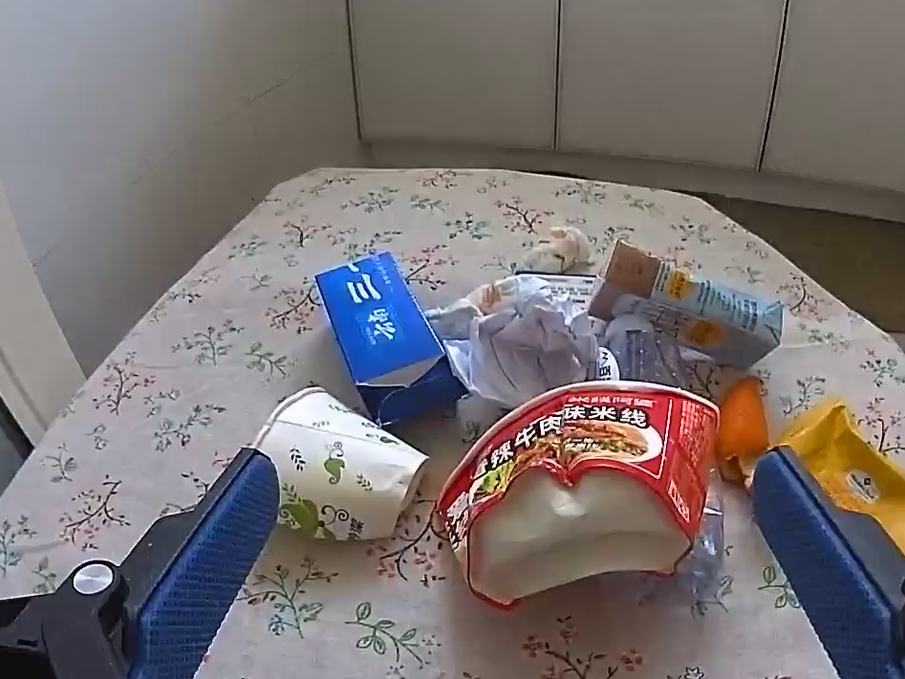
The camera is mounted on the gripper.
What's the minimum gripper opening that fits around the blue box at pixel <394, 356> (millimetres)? 53 mm
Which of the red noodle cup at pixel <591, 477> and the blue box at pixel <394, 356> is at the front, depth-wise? the red noodle cup
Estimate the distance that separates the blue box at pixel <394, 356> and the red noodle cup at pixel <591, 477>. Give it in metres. 0.160 m
